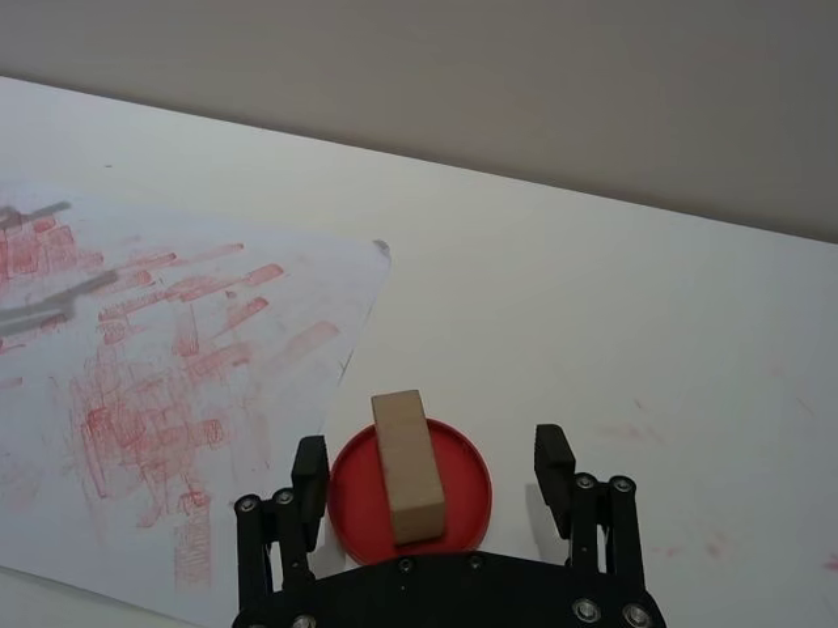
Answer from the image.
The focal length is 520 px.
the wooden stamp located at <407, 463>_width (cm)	2
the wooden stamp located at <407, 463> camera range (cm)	18
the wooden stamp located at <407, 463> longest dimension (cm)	5
